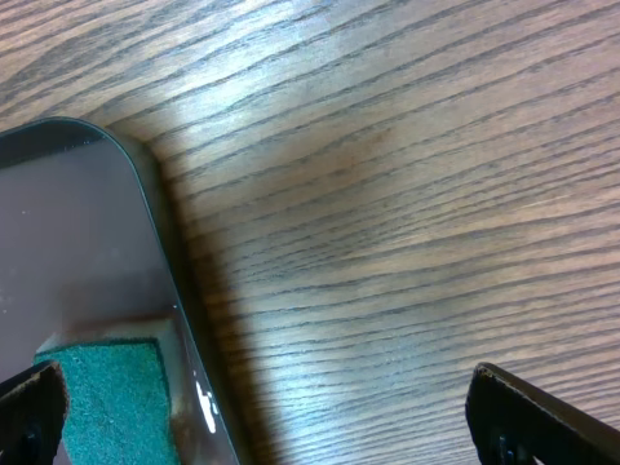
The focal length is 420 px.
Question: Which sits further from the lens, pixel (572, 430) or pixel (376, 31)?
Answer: Pixel (376, 31) lies farther out.

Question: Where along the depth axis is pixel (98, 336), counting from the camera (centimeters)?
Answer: I'd estimate 17.3 centimeters.

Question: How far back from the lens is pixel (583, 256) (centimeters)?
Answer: Around 19.0 centimeters.

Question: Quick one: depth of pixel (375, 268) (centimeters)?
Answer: 18.8 centimeters or so.

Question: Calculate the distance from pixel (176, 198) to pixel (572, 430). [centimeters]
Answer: Around 15.2 centimeters, point to point.

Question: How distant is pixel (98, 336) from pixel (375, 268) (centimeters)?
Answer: It's about 12.4 centimeters.

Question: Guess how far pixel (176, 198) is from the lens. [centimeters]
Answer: About 17.5 centimeters from the camera.

